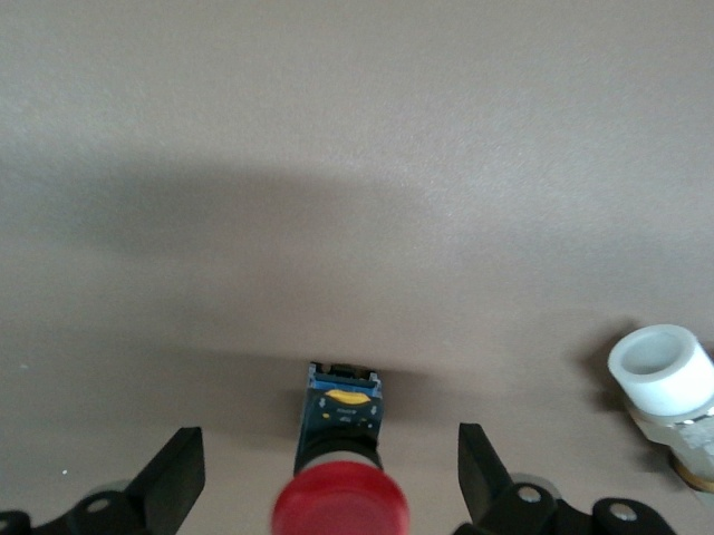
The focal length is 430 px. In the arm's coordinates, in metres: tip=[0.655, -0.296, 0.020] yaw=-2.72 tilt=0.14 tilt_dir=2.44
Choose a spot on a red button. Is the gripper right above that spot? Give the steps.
Red button: at (339, 515)
Going straight down, the gripper lands at: (333, 396)
Offset right in the picture ≈ 0.002 m
Offset up in the picture ≈ 0.007 m (as if seen from straight overhead; perspective puts the point's pixel below the landing spot)
Picture right, in the arm's axes = (cos(yaw), sin(yaw)) = (cos(-2.72), sin(-2.72)) = (-0.912, -0.409)
Picture up, in the arm's axes = (-sin(yaw), cos(yaw)) = (0.409, -0.912)
Move = offset right × picture right + offset up × picture up = 0.002 × (-0.912, -0.409) + 0.007 × (0.409, -0.912) = (0.001, -0.007) m
New position = tip + move = (0.655, -0.296) + (0.001, -0.007) = (0.656, -0.303) m
Distance to move = √(0.001² + (-0.007)²) = 0.007 m
Lined up (within 0.02 m)? 0.007 < 0.02, so yes
